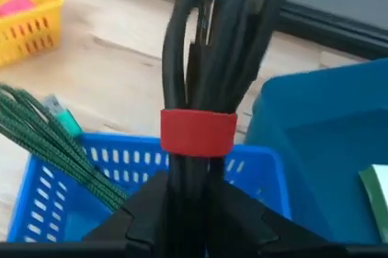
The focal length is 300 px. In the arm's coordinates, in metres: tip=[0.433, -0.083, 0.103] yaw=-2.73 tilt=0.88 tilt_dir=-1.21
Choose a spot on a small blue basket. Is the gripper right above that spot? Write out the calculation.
Small blue basket: at (135, 174)
Going straight down, the gripper lands at: (184, 181)
Offset right in the picture ≈ -0.019 m
Offset up in the picture ≈ 0.042 m
Picture right, in the arm's axes = (cos(yaw), sin(yaw)) = (cos(-2.73), sin(-2.73)) = (-0.916, -0.400)
Picture up, in the arm's axes = (-sin(yaw), cos(yaw)) = (0.400, -0.916)
Move = offset right * picture right + offset up * picture up = -0.019 * (-0.916, -0.400) + 0.042 * (0.400, -0.916) = (0.034, -0.031) m
Goal = tip + move = (0.433, -0.083) + (0.034, -0.031) = (0.467, -0.114) m
Length of the move = sqrt(0.034^2 + (-0.031)^2) = 0.046 m
Lined up (within 0.02 m)? 0.046 >= 0.02, so no
